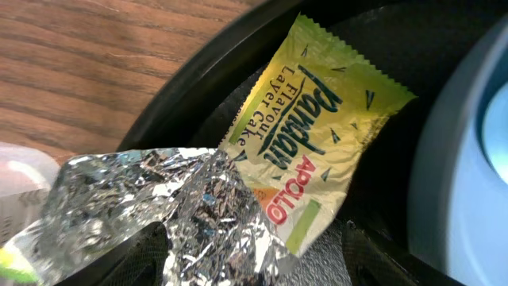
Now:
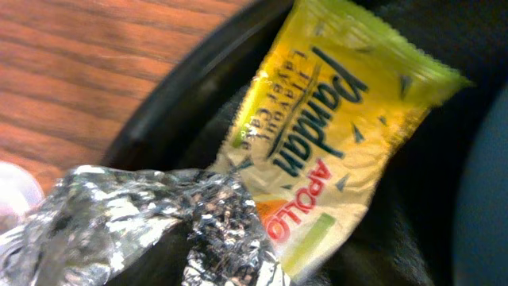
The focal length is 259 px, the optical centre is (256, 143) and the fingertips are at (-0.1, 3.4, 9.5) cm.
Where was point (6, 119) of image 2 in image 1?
[29, 111]
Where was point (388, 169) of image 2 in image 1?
[361, 163]
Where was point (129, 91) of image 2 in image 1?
[139, 86]
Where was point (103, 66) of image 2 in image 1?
[116, 64]
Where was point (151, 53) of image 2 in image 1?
[158, 53]
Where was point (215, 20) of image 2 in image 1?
[214, 24]
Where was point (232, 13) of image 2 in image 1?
[230, 18]
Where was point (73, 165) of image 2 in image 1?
[90, 151]
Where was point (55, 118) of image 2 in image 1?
[73, 110]
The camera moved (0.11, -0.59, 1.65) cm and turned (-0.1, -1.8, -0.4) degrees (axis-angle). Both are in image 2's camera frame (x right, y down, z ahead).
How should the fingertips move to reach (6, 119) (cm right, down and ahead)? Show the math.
Same point in image 1: (29, 111)
Lens distortion: small
With the camera's turn undone = (29, 111) rotated by (0.1, 1.8, 0.4) degrees = (43, 110)
Disparity in x = 43 - 6 = 37 px
Pixels from centre = 43 - 256 = -213 px
Depth = (focal length · move right - pixels from centre · move ahead) / disparity = (259 · 0.11 - (-213) · 1.65) / 37 = (28.49 - (-351.45)) / 37 = 379.94 / 37 = 10.3 cm
Right of the camera ≈ -10.1 cm
Down from the camera ≈ -1.0 cm
From the fingertips = (right, down, depth) - fingertips = (-10.1, -1.0, 10.3) - (-0.1, 3.4, 9.5) = (-10.0, -4.4, 0.8) cm
Is that point where the fingertips would close? no
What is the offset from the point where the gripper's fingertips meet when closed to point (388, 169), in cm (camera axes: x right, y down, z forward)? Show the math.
Same point in image 1: (361, 163)
Lens distortion: small
With the camera's turn undone = (361, 163) rotated by (0.1, 1.8, 0.4) degrees = (370, 164)
Disparity in x = 370 - 388 = -18 px
Pixels from centre = 370 - 256 = 114 px
Depth = (focal length · move right - pixels from centre · move ahead) / disparity = (259 · 0.11 - 114 · 1.65) / (-18) = (28.49 - 188.1) / (-18) = -159.61 / (-18) = 8.9 cm
Right of the camera = (x - centre x) · depth / focal length = (388 - 256) · 8.9 / 259 = 4.5 cm
Down from the camera = (y - centre y) · depth / focal length = (169 - 143) · 8.9 / 259 = 0.9 cm
From the fingertips = (right, down, depth) - fingertips = (4.5, 0.9, 8.9) - (-0.1, 3.4, 9.5) = (4.6, -2.5, -0.6) cm
Is that point where the fingertips would close? no
